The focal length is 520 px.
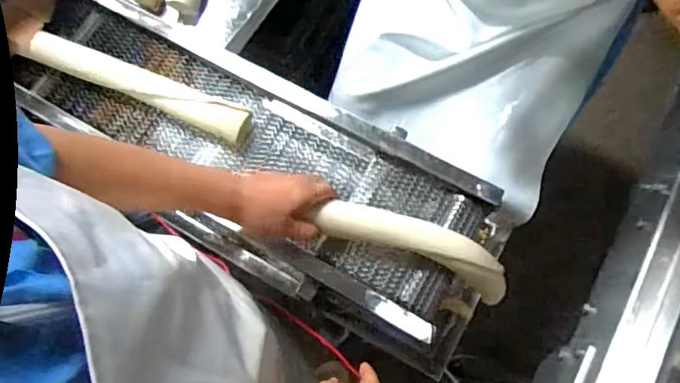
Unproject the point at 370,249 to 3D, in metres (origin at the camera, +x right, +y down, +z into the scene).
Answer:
(0.040, 0.075, 0.683)

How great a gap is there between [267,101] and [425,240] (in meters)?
0.302

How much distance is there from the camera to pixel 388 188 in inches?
28.25

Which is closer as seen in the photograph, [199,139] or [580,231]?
[199,139]

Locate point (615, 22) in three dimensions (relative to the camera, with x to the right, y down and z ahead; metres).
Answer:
(0.420, -0.257, 0.796)

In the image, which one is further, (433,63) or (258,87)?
(433,63)

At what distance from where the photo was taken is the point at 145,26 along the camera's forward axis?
79.0cm

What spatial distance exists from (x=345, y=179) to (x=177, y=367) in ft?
1.443

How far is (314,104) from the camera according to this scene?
0.738 meters

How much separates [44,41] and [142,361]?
643 mm

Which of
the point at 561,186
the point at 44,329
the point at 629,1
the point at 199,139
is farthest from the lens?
the point at 561,186

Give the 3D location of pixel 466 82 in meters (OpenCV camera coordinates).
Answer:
(0.206, -0.177, 0.850)

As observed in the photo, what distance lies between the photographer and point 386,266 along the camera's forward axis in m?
0.671

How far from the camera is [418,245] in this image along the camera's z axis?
64.4cm

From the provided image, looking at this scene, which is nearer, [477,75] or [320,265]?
[320,265]

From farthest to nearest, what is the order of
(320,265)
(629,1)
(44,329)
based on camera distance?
(629,1), (320,265), (44,329)

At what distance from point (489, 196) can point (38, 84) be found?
25.74 inches

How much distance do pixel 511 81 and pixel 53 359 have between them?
75.3cm

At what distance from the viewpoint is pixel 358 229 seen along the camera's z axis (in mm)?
643

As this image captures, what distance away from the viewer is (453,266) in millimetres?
652

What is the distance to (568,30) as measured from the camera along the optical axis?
0.802 meters

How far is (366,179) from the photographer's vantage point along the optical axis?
72.0 cm

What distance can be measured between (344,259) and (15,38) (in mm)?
547
